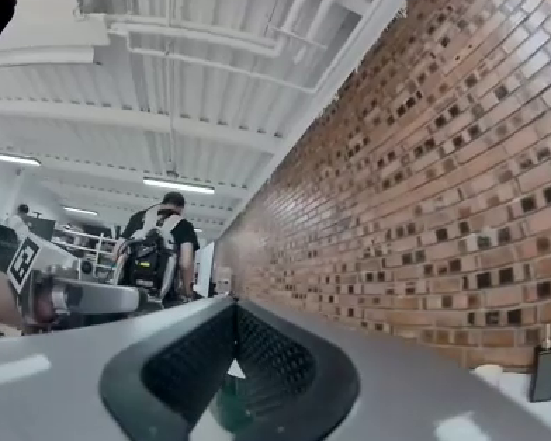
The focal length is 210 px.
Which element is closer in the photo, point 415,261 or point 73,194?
point 415,261

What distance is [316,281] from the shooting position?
143.1 centimetres

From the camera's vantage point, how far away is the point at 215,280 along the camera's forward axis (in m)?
3.581

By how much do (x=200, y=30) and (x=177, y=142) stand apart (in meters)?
1.655

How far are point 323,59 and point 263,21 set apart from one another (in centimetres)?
60.7

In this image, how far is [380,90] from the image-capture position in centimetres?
100.7

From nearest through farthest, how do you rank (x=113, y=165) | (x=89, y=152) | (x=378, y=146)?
(x=378, y=146) → (x=89, y=152) → (x=113, y=165)

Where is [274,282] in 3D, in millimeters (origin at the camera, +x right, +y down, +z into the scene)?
(2, 610, 2066)

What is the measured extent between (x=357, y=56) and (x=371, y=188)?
0.886 m

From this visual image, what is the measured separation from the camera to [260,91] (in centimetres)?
189.7

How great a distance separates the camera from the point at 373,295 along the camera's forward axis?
97.7 centimetres

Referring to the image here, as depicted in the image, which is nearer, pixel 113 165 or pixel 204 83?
pixel 204 83

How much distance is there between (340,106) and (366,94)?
0.862 feet

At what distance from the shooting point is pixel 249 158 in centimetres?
299.4

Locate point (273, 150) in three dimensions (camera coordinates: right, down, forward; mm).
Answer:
(-12, -867, 2570)

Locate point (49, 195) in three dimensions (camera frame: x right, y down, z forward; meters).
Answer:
(-4.644, -0.379, 2.922)

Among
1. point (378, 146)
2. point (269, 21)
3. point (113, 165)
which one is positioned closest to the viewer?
point (378, 146)

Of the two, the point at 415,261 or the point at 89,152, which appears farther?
the point at 89,152

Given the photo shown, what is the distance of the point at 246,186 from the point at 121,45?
2918 millimetres

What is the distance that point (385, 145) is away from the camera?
3.239 feet

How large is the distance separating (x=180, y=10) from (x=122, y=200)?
3.472 meters

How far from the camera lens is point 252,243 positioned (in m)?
2.997

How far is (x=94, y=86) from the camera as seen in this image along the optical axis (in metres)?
1.482
